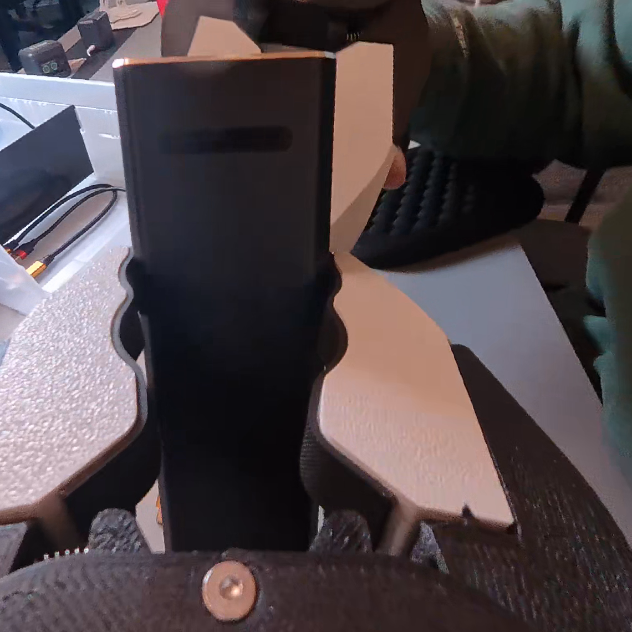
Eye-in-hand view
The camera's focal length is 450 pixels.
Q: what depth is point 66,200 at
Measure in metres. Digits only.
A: 0.410
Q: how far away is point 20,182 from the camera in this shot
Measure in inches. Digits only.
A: 14.3
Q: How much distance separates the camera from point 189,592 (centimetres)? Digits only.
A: 5.0
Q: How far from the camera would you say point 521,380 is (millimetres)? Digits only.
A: 297
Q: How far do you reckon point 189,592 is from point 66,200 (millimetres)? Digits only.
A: 459
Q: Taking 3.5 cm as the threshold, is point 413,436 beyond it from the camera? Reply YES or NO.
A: YES
